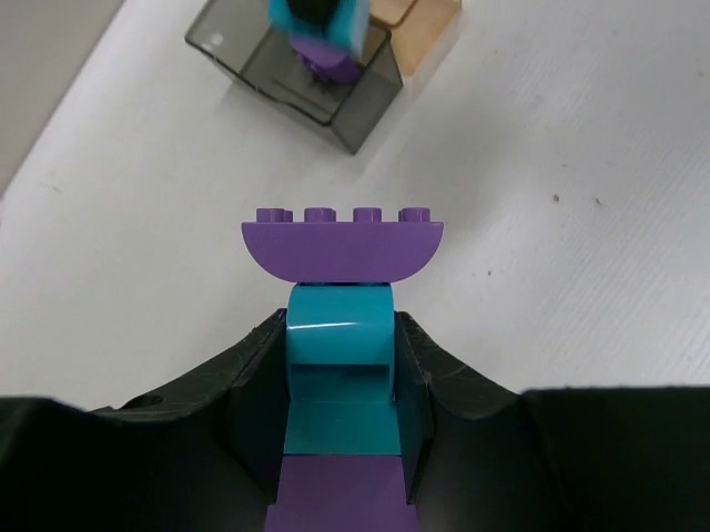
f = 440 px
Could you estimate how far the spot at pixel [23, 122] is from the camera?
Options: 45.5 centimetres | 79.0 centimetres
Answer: 45.5 centimetres
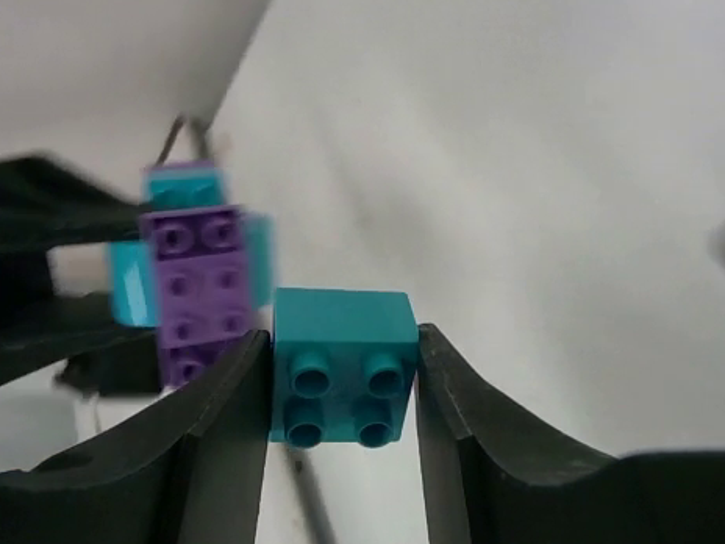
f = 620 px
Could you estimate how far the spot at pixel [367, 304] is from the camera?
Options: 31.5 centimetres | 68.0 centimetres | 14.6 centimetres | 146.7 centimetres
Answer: 14.6 centimetres
